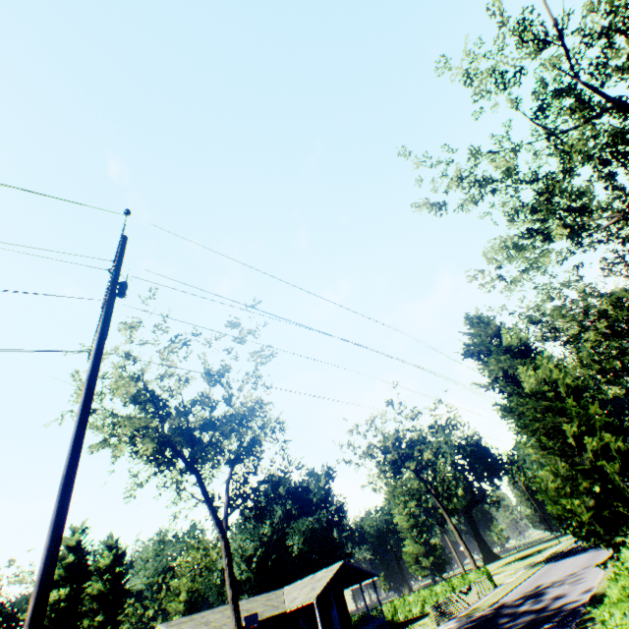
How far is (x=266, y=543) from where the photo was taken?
51.2 m

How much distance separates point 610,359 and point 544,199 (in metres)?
31.8

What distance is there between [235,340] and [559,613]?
2338 cm

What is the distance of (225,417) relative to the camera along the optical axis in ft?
69.6

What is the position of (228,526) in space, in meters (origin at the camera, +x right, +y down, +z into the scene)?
(-5.68, 13.99, 20.78)

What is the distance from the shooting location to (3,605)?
69.2m

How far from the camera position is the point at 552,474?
18078mm

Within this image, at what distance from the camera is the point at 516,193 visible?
744 inches

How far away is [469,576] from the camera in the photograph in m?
34.9

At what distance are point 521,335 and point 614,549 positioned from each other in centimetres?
1165

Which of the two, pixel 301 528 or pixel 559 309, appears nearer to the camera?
pixel 559 309

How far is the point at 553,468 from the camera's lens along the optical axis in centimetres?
1677

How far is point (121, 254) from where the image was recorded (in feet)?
26.0

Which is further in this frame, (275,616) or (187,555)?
(187,555)

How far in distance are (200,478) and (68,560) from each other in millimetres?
47444

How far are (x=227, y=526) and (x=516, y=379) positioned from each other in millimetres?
21539

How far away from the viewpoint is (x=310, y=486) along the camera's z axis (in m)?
61.2

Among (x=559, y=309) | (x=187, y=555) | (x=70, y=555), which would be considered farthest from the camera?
(x=187, y=555)

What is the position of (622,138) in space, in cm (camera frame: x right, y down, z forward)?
(1402, -803, 1431)

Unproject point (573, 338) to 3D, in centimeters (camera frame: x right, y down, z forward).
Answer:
(3193, 297, 3878)

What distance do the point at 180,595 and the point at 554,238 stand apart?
95.4 metres

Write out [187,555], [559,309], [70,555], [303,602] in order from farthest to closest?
[187,555] → [70,555] → [303,602] → [559,309]

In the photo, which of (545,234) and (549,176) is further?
(545,234)
